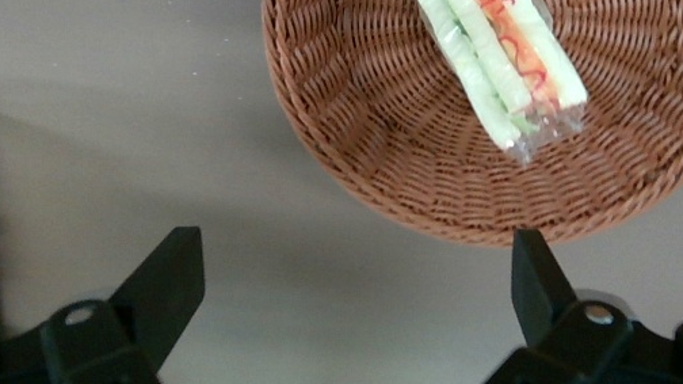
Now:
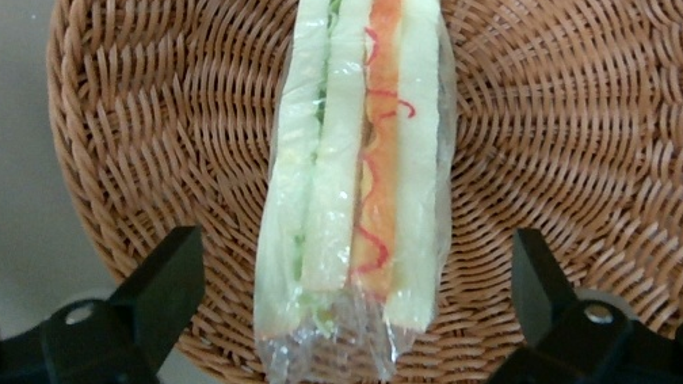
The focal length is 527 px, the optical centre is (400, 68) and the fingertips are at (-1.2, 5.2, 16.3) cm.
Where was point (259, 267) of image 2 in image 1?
[483, 118]
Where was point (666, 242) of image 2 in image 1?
out of view
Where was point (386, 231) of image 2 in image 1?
[537, 64]
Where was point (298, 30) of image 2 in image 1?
out of view
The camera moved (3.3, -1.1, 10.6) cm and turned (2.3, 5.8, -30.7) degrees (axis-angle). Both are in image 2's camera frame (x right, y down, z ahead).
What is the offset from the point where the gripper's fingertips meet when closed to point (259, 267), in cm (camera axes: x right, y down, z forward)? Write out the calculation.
Match in image 1: (483, 118)
Lens distortion: small
Corrected for the turn = (483, 118) rotated by (-2.3, -5.8, 30.7) degrees = (389, 159)
Shift in x = 389 − 259 = 130 px
Pixels from centre = 389 − 400 = -11 px
Depth = (focal length × move right − pixels from centre × move ahead) / shift = (527 × 3.3 − (-11) × 10.6) / 130 = (1739.1 − (-116.6)) / 130 = 1855.7 / 130 = 14.3 cm
Right of the camera = (x − centre x) × depth / focal length = (259 − 400) × 14.3 / 527 = -3.8 cm
Down from the camera = (y − centre y) × depth / focal length = (267 − 68) × 14.3 / 527 = 5.4 cm
Offset = (right, down, depth) − fingertips = (-3.8, 5.4, 14.3) − (-1.2, 5.2, 16.3) = (-2.6, 0.2, -2.0) cm
Would closing now pinch that exact spot? maybe
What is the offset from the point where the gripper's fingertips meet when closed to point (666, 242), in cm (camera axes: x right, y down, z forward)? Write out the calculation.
Match in image 1: out of view, so can't triangulate
Depth ≈ 22.5 cm
Right of the camera = (x − centre x) × depth / focal length = (666 − 400) × 22.5 / 527 = 11.4 cm
Down from the camera = (y − centre y) × depth / focal length = (242 − 68) × 22.5 / 527 = 7.4 cm
Offset = (right, down, depth) − fingertips = (11.4, 7.4, 22.5) − (-1.2, 5.2, 16.3) = (12.6, 2.2, 6.2) cm
Would closing now pinch that exact spot? no
